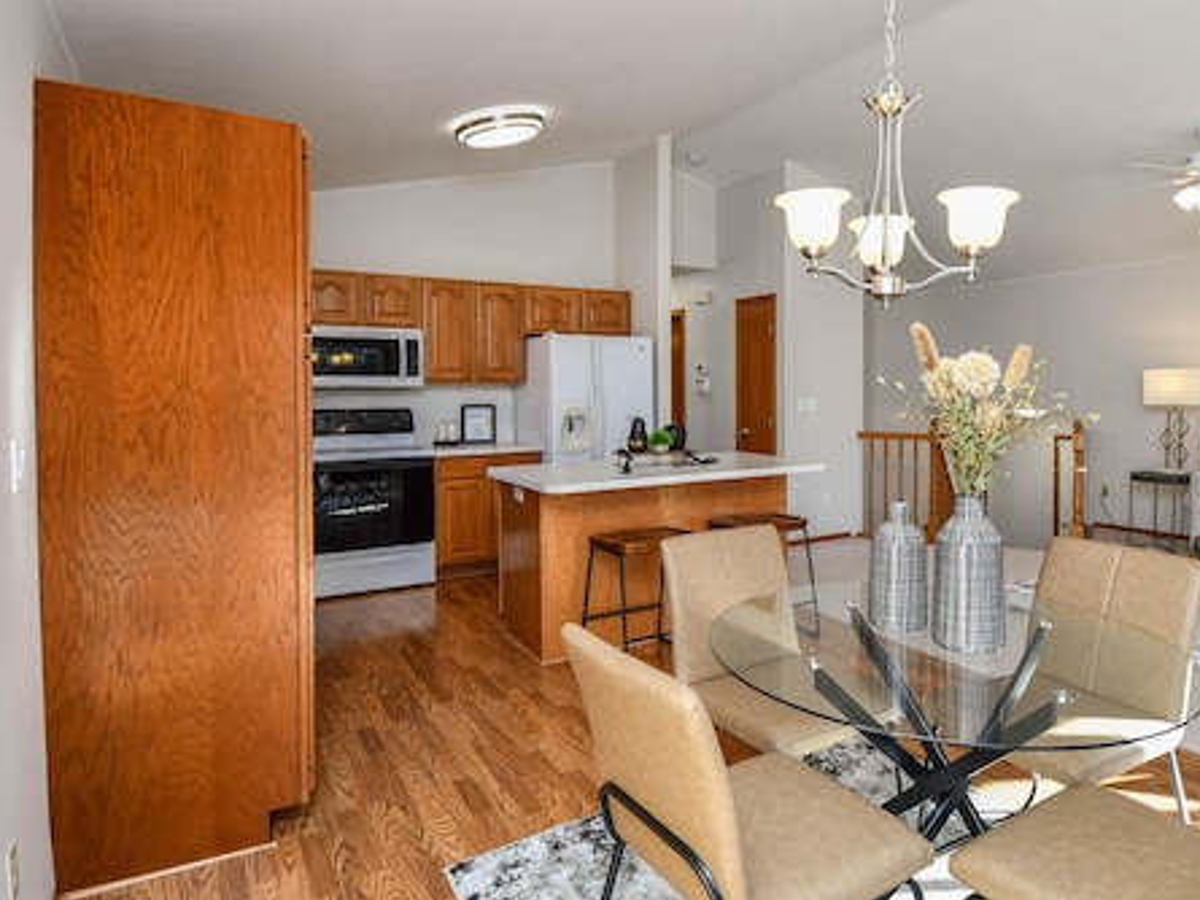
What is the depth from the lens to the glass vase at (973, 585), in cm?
196.1
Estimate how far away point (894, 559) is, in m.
2.096
